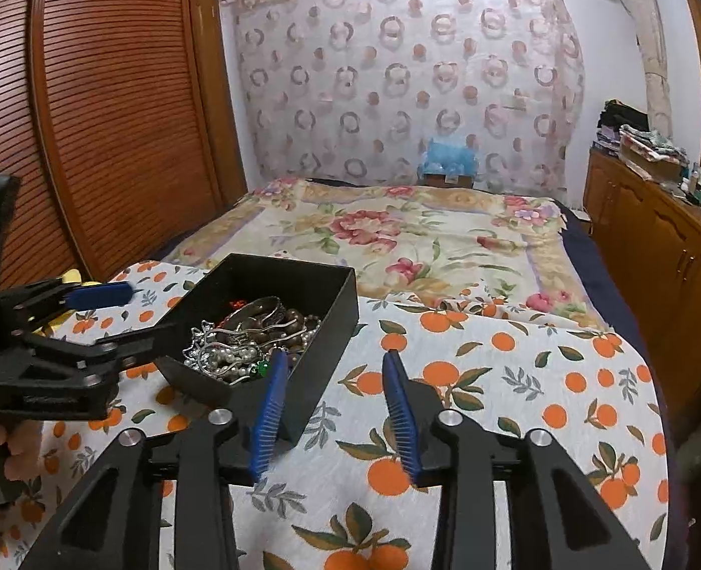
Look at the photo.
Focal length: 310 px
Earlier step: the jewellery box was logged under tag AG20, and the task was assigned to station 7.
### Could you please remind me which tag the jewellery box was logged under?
The jewellery box was logged under tag AG20.

### Would you say the surface at (336, 73) or the cream bedspread located at (412, 245) is farther from the camera?
The surface at (336, 73)

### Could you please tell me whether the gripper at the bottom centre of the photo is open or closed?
It is open.

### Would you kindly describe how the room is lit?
Fairly even indoor light.

### Which one is farther, camera-wise: the surface at (391, 228) or the white cloth located at (512, 396)?
The surface at (391, 228)

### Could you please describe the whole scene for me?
A dark open box filled with jewellery and beads sits on a white cloth printed with orange fruit and leaves, with black gripper parts in the foreground. Behind it is a floral cover in front of a patterned curtain. Brown slatted doors stand on the left, and a wooden cabinet with items on top is on the right.

